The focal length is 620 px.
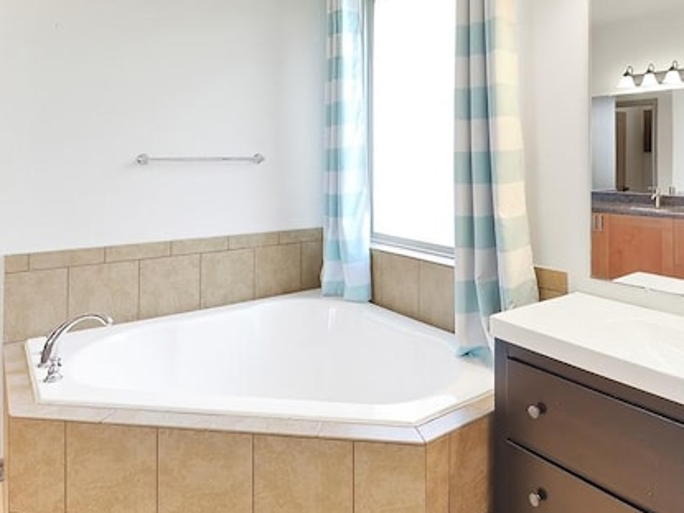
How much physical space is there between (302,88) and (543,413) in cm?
216

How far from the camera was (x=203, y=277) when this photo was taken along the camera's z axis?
116 inches

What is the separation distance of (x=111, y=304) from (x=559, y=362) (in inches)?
76.9

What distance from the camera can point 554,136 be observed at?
2.11m

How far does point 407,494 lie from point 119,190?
6.07 feet

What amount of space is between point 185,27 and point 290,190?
868 millimetres

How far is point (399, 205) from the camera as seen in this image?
3.07 metres

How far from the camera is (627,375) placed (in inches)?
52.9

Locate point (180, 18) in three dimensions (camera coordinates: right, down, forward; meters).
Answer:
(-0.70, -1.04, 2.84)

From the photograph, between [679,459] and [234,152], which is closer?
[679,459]

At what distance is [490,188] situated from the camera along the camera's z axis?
2112 millimetres

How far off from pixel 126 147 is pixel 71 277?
60cm

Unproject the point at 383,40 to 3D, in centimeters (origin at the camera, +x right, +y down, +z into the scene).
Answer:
(21, -105, 310)

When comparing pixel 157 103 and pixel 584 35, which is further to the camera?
pixel 157 103

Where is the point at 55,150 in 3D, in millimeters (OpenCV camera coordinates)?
(-1142, -418, 2590)

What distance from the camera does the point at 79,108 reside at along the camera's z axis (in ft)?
8.64

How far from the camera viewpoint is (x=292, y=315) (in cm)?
294

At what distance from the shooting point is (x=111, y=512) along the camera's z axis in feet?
5.74

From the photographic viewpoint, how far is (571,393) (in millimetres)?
1481

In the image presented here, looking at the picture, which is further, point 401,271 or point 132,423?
point 401,271

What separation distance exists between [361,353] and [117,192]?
1.26 m

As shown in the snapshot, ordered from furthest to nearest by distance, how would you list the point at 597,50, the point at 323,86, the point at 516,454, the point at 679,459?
1. the point at 323,86
2. the point at 597,50
3. the point at 516,454
4. the point at 679,459

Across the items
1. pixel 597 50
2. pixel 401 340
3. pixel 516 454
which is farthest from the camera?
pixel 401 340
